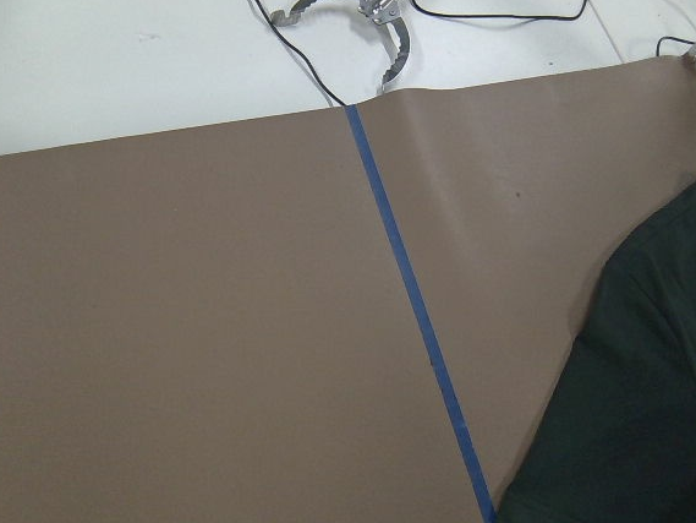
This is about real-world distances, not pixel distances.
how far between pixel [533, 153] and pixel [114, 250]
Roughly is fine. Reply in plain English.
=> It comes to 36 cm.
how far between pixel [500, 183] and pixel [103, 185]
Roughly is fine. Reply in plain English.
=> It comes to 32 cm.
how far between pixel [99, 37] and pixel [623, 357]
Roughly is fine. Reply in plain English.
=> It comes to 60 cm.
Along the viewing direction, how far away is pixel [623, 357]? Roughly is fine. Reply in plain English.
=> Roughly 45 cm.
Which of pixel [103, 185] and pixel [533, 153] is at the front, depth-wise? Reply in plain English.
=> Pretty sure it's pixel [103, 185].
Which is the far one, pixel [99, 37] or pixel [662, 216]? Reply in plain English.
=> Pixel [99, 37], I'd say.
Could you figure out which of pixel [114, 250] and pixel [500, 183] is farther away? Reply in plain English.
=> pixel [500, 183]
